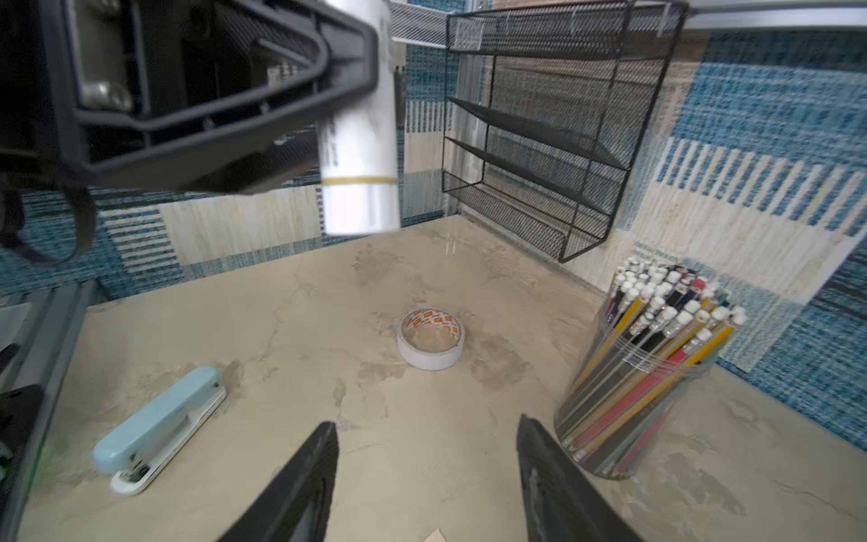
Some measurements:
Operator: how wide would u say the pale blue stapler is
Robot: It's about 5.0 centimeters across.
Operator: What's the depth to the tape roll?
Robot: 43.0 centimeters or so.
